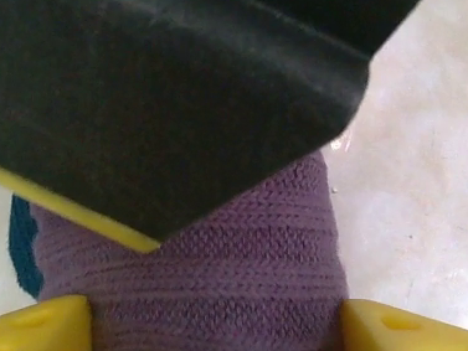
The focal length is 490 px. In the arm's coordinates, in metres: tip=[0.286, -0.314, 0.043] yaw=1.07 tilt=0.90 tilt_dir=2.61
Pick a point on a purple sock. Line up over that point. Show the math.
Purple sock: at (217, 333)
Where the gripper would land: (215, 322)
Error right in the image: about 0.001 m
Error up in the image: about -0.003 m
Image right, in the arm's axes = (cos(yaw), sin(yaw)) = (cos(1.07), sin(1.07)) = (0.480, 0.877)
Image up, in the arm's axes = (-sin(yaw), cos(yaw)) = (-0.877, 0.480)
Move = error right * image right + error up * image up = 0.001 * (0.480, 0.877) + (-0.003) * (-0.877, 0.480) = (0.003, -0.001) m
New position = tip + move = (0.286, -0.314) + (0.003, -0.001) = (0.289, -0.315) m
Length of the move = sqrt(0.003^2 + (-0.001)^2) = 0.003 m
Lined up before the move (within 0.02 m)? 0.003 < 0.02, so yes
